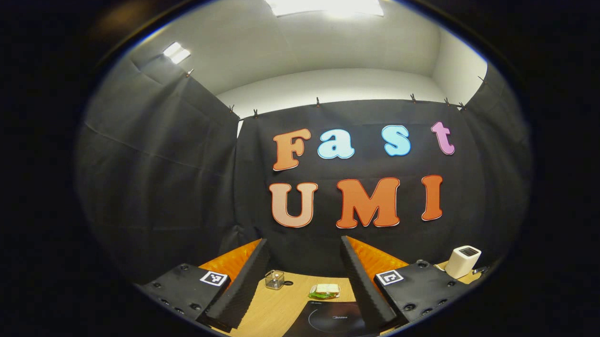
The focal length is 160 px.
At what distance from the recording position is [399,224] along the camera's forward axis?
62.4 cm

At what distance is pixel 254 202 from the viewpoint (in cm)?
94.0

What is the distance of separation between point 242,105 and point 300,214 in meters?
2.200

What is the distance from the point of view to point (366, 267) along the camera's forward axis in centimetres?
7.7

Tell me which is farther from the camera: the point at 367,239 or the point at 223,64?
the point at 223,64

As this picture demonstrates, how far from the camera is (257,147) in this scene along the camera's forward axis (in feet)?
3.331

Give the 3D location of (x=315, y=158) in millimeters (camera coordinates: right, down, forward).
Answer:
(89, -63, 859)

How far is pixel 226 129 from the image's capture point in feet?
3.148

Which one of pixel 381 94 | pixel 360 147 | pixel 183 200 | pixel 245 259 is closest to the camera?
pixel 245 259

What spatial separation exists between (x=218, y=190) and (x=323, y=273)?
85.0 cm

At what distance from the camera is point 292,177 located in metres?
0.880

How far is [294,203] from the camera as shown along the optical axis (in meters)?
0.838

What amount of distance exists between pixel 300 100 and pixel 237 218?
175.5 cm

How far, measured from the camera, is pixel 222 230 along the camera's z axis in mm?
769

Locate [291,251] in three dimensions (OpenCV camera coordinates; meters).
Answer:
(-0.052, 0.560, 0.781)

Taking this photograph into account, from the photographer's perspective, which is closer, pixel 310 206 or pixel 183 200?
pixel 183 200

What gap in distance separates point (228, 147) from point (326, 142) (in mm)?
658

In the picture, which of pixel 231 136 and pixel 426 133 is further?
pixel 231 136

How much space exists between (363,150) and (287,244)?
2.474 ft

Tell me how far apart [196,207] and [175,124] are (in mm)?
493

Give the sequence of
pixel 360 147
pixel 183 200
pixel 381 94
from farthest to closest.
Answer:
1. pixel 381 94
2. pixel 360 147
3. pixel 183 200

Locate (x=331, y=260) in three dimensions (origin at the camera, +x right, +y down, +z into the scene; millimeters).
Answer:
(177, 581, 694)

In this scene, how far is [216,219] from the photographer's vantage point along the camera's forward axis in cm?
74.5
